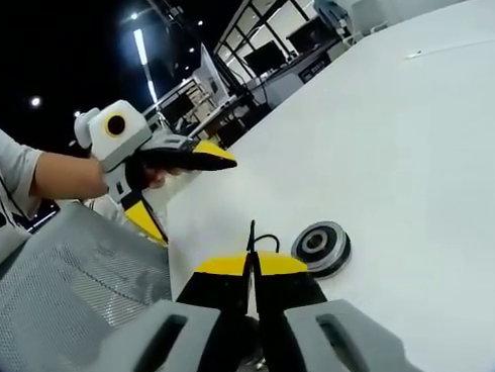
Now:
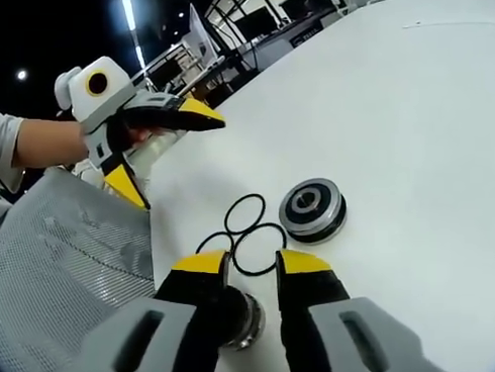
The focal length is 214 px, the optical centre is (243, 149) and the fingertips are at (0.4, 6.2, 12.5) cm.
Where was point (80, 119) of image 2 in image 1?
[99, 158]
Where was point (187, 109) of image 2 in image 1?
[201, 151]
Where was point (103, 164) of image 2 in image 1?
[123, 200]
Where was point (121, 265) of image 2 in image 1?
[138, 296]
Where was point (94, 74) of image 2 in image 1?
[112, 116]
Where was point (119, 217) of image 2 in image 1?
[137, 252]
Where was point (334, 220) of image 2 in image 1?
[340, 257]
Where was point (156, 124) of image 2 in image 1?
[172, 165]
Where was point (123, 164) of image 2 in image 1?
[142, 200]
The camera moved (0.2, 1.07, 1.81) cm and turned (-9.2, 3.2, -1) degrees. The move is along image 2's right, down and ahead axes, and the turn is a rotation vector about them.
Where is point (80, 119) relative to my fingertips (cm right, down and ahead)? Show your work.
In image 1: (99, 158)
Lens distortion: too large to triangulate
Depth ≈ 17.7 cm
Right of the camera ≈ -17.4 cm
Down from the camera ≈ -3.2 cm
Offset = (right, down, depth) − fingertips = (-17.4, -3.2, 17.7) − (0.4, 6.2, 12.5) = (-17.8, -9.4, 5.2) cm
Between the fingers? no
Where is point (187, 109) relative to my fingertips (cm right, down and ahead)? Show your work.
In image 1: (201, 151)
Lens distortion: too large to triangulate
Depth ≈ 19.1 cm
Right of the camera ≈ -5.2 cm
Down from the camera ≈ -3.7 cm
Offset = (right, down, depth) − fingertips = (-5.2, -3.7, 19.1) − (0.4, 6.2, 12.5) = (-5.6, -9.9, 6.6) cm
Between the fingers? no
